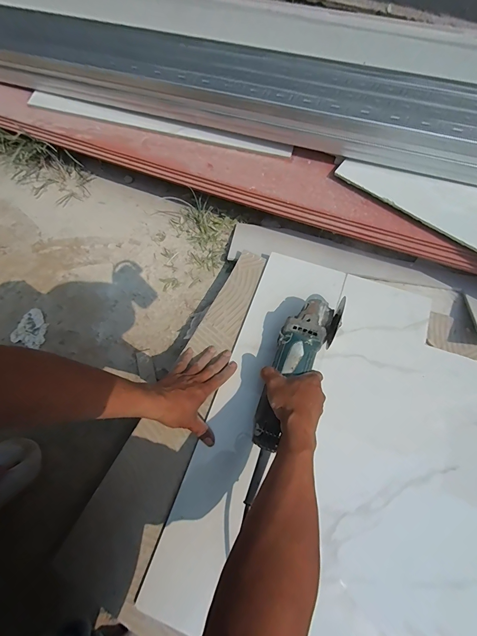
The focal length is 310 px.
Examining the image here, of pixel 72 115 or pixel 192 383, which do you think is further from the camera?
pixel 72 115

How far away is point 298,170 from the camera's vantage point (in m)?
0.610

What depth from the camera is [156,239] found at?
74.1 centimetres

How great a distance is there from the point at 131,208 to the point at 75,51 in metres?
0.341

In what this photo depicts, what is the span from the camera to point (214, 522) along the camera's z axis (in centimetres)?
44.2

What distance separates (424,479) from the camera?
46.4 cm

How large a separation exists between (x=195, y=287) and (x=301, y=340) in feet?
1.035

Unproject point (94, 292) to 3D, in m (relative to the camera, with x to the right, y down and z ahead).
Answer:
(-0.325, -0.056, 0.691)

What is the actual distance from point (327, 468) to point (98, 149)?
2.546 feet

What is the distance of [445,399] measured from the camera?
1.657 feet

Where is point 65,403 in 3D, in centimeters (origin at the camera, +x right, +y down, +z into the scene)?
(-18.0, 8.8, 31.9)

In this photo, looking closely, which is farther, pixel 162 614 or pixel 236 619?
pixel 162 614

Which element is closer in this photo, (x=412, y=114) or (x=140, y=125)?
(x=412, y=114)

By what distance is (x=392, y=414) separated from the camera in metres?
0.495

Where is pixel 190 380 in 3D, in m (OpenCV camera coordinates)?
(-0.076, 0.098, 0.482)

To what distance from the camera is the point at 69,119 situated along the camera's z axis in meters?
0.705

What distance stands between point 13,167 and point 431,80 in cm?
97.8

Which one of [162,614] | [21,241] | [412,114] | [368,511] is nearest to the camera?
[162,614]

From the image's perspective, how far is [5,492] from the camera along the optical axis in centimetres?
50.6

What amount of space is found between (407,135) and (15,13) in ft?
2.970

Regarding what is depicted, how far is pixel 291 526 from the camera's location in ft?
0.922

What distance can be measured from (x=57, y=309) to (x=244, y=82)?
591 mm

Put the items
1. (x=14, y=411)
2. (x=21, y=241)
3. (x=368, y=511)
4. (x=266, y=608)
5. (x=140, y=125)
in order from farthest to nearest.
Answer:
(x=21, y=241) > (x=140, y=125) > (x=368, y=511) > (x=14, y=411) > (x=266, y=608)
